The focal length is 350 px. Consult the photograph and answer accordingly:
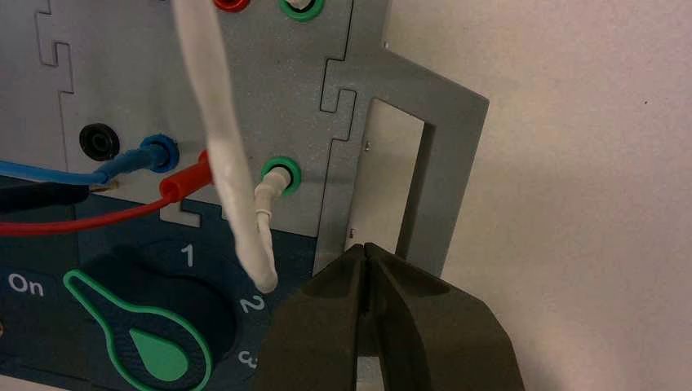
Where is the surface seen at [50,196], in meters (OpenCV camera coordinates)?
(-0.087, 0.000, 0.103)

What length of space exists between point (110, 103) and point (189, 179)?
0.052 m

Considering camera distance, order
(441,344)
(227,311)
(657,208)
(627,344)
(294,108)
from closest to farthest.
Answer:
1. (441,344)
2. (294,108)
3. (227,311)
4. (657,208)
5. (627,344)

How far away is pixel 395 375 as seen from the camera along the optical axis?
0.333 feet

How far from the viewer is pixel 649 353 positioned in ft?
0.733

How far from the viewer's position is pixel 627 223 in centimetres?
20.1

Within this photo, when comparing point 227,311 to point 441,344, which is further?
point 227,311

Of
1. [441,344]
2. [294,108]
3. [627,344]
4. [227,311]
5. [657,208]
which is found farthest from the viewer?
[627,344]

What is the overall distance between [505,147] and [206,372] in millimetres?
185

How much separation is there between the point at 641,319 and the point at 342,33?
25.4 centimetres

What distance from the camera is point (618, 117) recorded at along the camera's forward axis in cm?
18.6

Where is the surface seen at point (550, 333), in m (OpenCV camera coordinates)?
(0.138, 0.090, 0.227)

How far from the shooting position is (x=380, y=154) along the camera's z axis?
20.5 centimetres

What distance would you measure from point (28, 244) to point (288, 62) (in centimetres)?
13.6

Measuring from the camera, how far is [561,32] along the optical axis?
0.581 feet

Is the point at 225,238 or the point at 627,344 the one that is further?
the point at 627,344

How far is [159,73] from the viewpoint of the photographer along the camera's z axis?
0.115 meters

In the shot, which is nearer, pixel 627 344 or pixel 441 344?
pixel 441 344

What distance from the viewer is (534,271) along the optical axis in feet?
0.708

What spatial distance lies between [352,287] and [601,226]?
0.185 meters

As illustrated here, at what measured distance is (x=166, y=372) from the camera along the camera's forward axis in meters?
0.129

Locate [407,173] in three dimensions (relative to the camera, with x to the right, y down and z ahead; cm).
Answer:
(4.0, -1.4, 20.6)

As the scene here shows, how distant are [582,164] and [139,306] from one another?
22.8 cm
